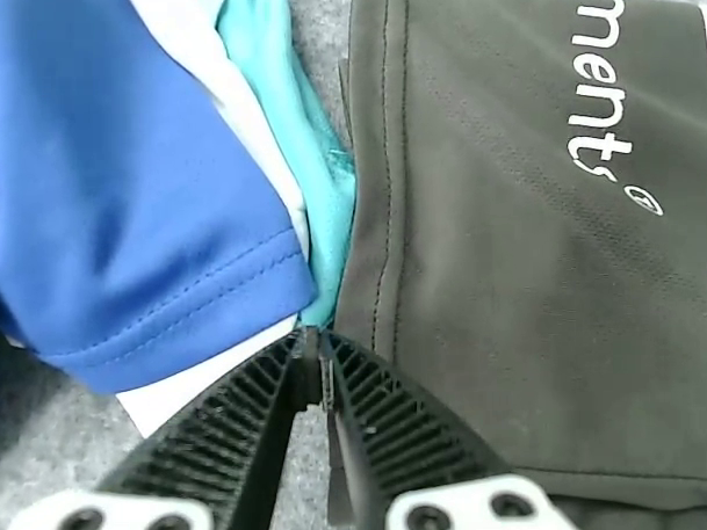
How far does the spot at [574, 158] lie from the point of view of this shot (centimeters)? I'd say 14.9 centimeters.
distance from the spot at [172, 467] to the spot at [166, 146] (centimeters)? 7.3 centimeters
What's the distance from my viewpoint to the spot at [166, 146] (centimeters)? It's about 12.2 centimeters away.
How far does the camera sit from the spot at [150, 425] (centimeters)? Roughly 13.7 centimeters.
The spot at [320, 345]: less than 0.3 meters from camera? yes
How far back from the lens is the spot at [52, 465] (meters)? Close to 0.144 meters.
